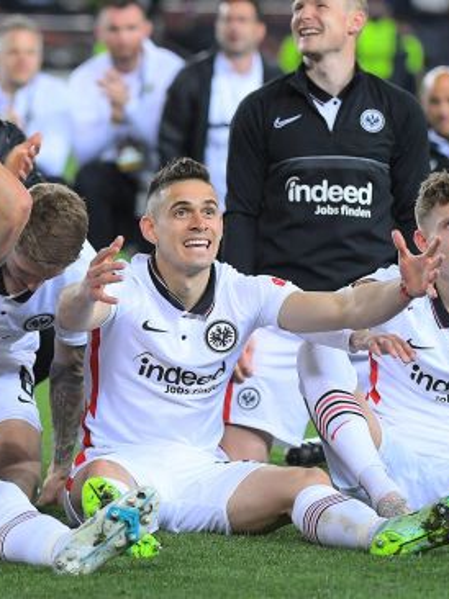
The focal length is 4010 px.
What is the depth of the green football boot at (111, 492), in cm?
1298.4
